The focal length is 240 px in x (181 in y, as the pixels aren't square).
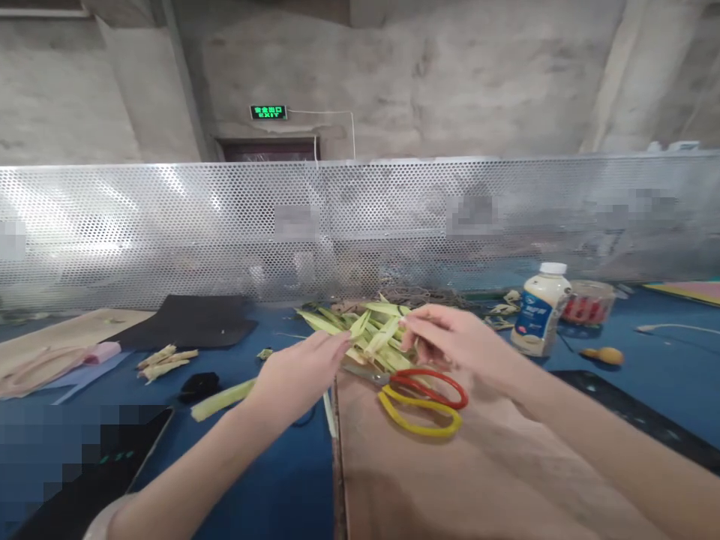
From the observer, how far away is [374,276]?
73.0 centimetres

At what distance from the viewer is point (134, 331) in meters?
0.494

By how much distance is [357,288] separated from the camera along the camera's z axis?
72.4 cm

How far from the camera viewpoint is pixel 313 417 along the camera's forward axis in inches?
11.89

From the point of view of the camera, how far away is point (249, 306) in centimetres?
62.7

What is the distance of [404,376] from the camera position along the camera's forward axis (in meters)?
0.374

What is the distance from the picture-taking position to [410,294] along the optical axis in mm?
638

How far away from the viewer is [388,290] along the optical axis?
2.165 ft

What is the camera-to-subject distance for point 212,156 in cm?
206.6
